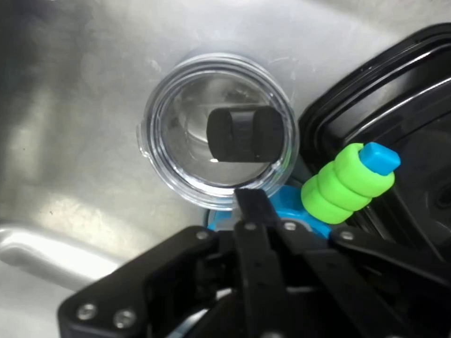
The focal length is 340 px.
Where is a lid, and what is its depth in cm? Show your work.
Position in the image: (216, 125)
Edges: (173, 69), (262, 188)
Apparent span = √((262 - 173)² + (188 - 69)²) = 149 px
Real span ≈ 9.1 cm
Depth = focal length · real span / apparent span = 340 · 9.1 / 149 = 20.8 cm
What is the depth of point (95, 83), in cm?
31.3
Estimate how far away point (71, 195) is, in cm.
36.0
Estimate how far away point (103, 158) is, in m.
0.34
